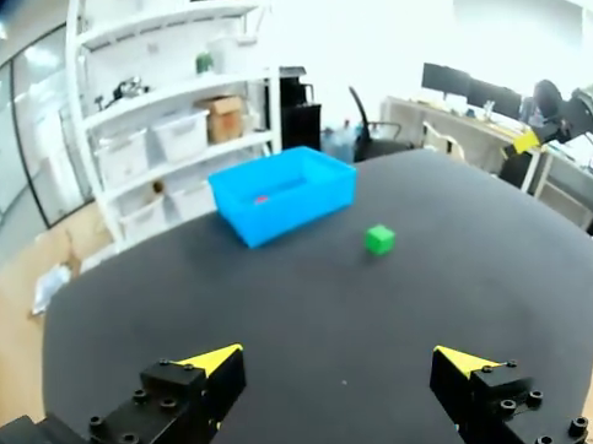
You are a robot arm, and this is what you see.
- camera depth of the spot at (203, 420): 6.1 centimeters.
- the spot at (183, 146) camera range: 125.6 centimeters.
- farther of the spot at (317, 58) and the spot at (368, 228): The spot at (317, 58).
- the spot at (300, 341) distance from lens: 26.0 centimeters.
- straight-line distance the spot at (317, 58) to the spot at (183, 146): 148.7 centimeters.
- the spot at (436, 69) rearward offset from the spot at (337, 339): 214.6 centimeters.
